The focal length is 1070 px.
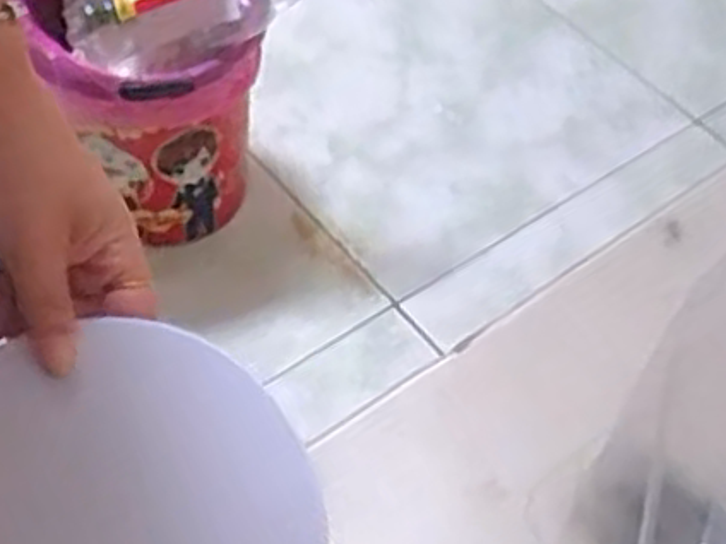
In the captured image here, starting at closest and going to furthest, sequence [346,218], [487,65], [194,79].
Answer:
[194,79] < [346,218] < [487,65]

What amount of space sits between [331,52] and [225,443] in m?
1.17

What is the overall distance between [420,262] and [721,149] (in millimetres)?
408

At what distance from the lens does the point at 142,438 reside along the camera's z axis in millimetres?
425

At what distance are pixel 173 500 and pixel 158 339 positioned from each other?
6.5cm

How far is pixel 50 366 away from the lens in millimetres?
431

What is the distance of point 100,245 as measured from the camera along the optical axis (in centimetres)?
43.8

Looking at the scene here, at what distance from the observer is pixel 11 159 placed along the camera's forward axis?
16.65 inches

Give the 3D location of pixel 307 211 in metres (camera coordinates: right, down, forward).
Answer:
(-0.069, -0.073, 1.315)

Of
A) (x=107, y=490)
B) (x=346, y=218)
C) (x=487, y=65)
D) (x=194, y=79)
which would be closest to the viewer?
(x=107, y=490)

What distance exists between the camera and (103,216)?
17.24 inches

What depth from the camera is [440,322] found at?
4.036 ft

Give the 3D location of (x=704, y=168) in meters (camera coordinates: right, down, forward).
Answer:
(0.409, -0.122, 1.340)

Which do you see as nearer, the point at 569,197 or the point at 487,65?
the point at 569,197

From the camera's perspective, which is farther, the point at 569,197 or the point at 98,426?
the point at 569,197

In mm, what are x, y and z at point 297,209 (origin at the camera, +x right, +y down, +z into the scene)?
(-82, -75, 1319)

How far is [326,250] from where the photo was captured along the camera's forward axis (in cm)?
128.6

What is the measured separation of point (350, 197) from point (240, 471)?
0.94m

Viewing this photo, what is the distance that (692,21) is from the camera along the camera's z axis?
1519 millimetres

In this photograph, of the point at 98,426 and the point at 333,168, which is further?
the point at 333,168

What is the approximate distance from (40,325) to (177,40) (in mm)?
760

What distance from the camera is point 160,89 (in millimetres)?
1045
